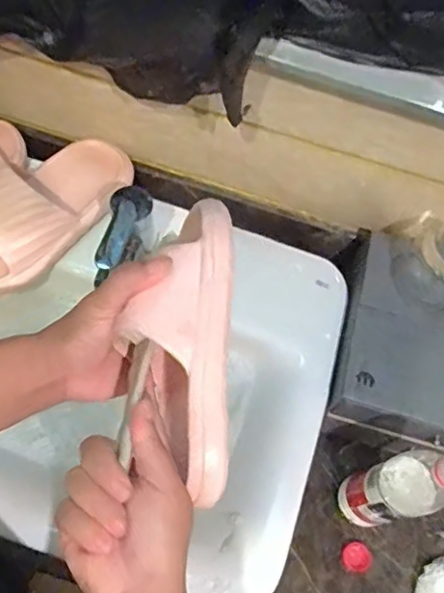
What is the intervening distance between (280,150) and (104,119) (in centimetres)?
22.7

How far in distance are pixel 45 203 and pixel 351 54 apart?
34.1 cm

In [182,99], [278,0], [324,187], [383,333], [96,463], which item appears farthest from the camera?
[324,187]

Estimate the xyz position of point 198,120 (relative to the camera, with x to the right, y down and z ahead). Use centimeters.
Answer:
(-2.8, -20.3, 68.0)

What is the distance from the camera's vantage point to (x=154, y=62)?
55.9cm

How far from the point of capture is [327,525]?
68.9 centimetres

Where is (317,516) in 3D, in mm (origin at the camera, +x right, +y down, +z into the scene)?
(119, 275, 694)

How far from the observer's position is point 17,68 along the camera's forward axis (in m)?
0.700

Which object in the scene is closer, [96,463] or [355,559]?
[96,463]

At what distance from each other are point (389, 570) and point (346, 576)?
0.059m

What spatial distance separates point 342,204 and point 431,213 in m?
0.107

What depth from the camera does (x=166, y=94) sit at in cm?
57.9

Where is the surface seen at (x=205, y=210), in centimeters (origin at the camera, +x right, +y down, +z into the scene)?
(-1.2, -6.1, 41.8)

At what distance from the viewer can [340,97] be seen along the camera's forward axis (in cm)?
59.8

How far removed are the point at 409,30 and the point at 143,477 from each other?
1.399 ft

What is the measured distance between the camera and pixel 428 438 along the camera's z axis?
2.139 ft

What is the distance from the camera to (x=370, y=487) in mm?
606

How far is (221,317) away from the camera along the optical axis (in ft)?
1.275

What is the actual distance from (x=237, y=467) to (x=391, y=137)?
0.396m

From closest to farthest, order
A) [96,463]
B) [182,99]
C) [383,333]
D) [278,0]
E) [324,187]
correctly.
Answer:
[96,463] → [278,0] → [182,99] → [383,333] → [324,187]

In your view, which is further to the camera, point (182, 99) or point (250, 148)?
point (250, 148)

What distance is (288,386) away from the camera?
2.201 ft

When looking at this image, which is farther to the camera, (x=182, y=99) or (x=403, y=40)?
(x=182, y=99)
